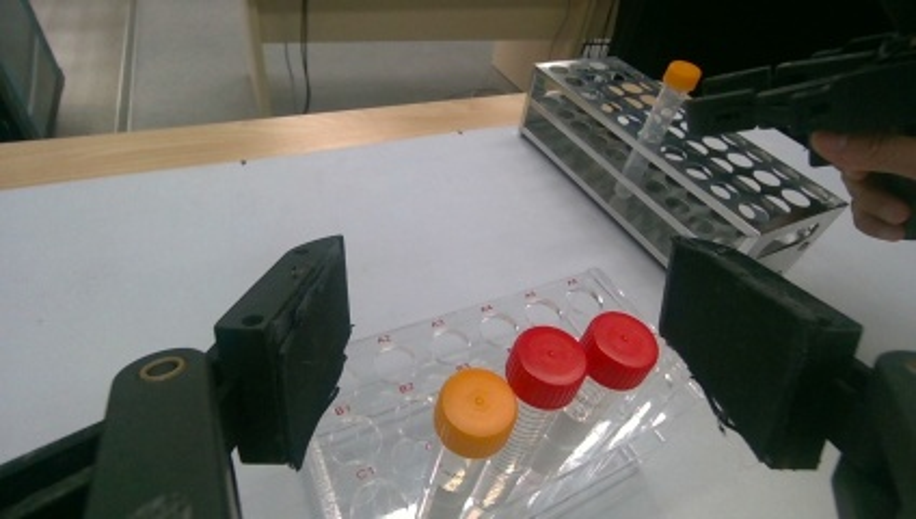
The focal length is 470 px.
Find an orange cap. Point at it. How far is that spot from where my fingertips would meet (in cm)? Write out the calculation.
Where the fingertips would meet: at (500, 286), depth ≈ 11.2 cm
Orange cap: at (476, 414), depth ≈ 11.7 cm
Ahead = object depth − fingertip depth = 11.7 − 11.2 = 0.5 cm
Right of the fingertips ≈ -0.6 cm
Down from the fingertips ≈ 3.2 cm
Distance = √(ahead² + right² + down²) = √(0.5² + (-0.6)² + 3.2²) = 3.3 cm
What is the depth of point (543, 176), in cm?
42.2
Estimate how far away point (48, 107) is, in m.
1.380
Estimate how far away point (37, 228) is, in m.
0.295
